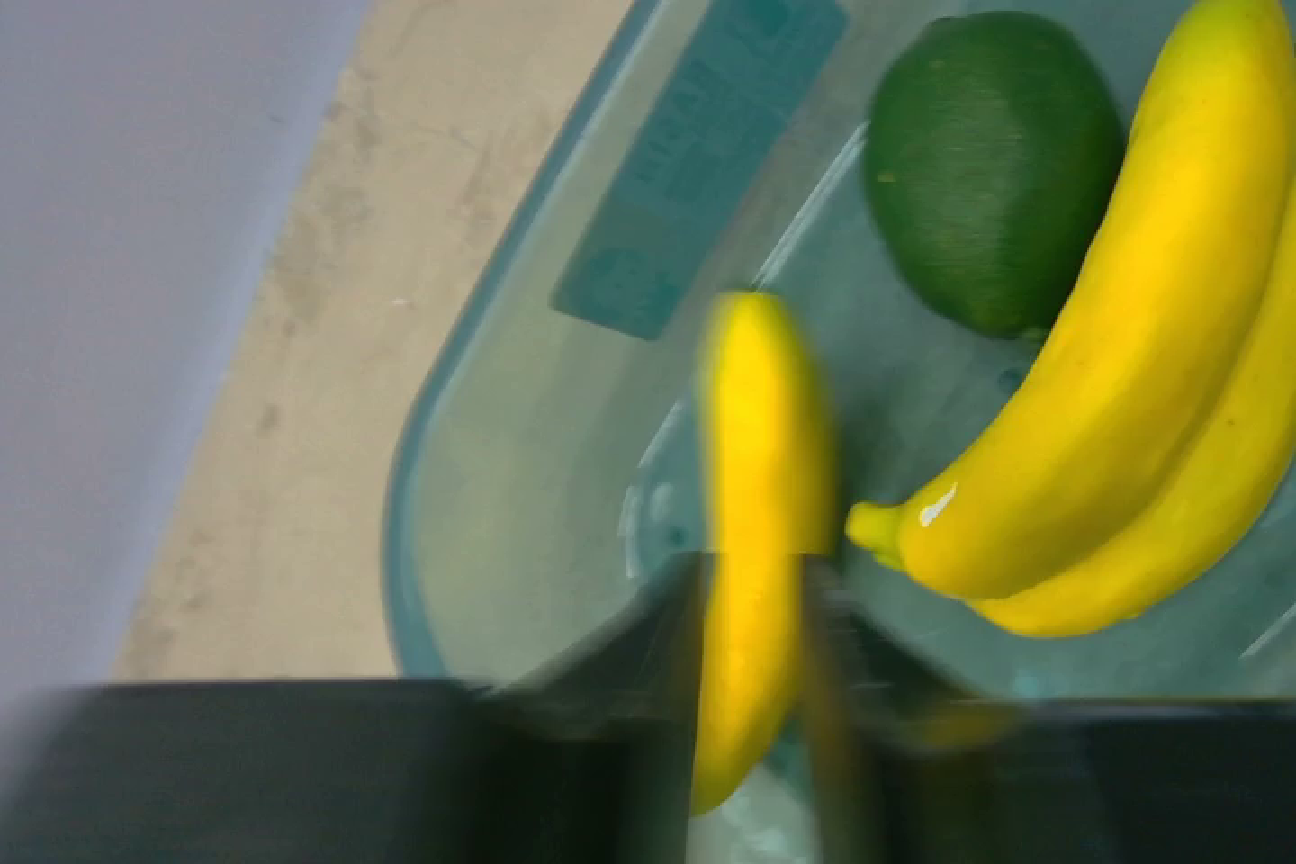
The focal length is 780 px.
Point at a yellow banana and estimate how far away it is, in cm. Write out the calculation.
Position in the image: (1048, 485)
Edges: (944, 591), (1293, 69)
Size in the image = sqrt((1293 - 944)^2 + (591 - 69)^2) = 628 px
Real size ≈ 11.3 cm
Distance from the camera = focal length * real size / size in the image = 780 * 11.3 / 628 = 14.0 cm
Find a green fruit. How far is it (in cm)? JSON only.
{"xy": [994, 134], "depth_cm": 17.7}
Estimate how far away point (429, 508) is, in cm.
25.2
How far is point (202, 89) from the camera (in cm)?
44.3
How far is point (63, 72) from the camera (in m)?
0.40
